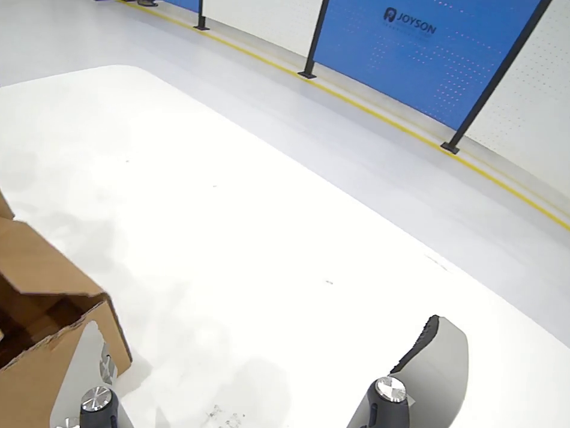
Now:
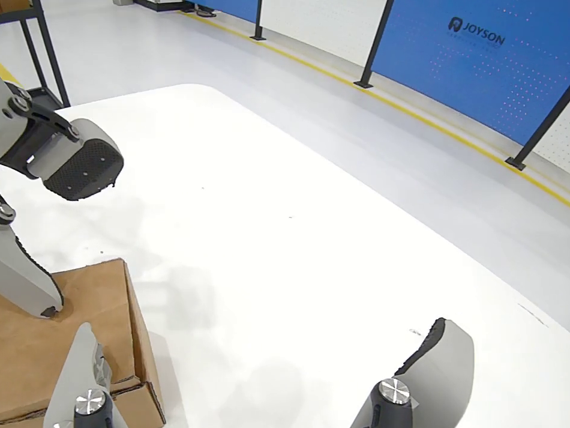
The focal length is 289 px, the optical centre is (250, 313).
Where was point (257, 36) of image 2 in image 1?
[201, 26]
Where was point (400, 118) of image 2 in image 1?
[344, 107]
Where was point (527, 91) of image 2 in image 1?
[458, 79]
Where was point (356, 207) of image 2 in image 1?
[281, 174]
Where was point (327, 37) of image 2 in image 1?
[270, 27]
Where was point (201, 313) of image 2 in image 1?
[128, 270]
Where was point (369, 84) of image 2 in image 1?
[312, 74]
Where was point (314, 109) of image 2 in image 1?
[260, 98]
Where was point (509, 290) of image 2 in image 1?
[418, 240]
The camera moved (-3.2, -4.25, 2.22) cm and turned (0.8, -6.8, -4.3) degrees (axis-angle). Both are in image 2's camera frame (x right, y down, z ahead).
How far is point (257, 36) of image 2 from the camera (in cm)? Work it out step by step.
Same point in image 1: (201, 26)
Lens distortion: too large to triangulate
Estimated depth ≈ 254.8 cm
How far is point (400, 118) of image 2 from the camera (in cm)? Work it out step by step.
Same point in image 1: (344, 107)
Lens distortion: too large to triangulate
Estimated depth ≈ 195.0 cm
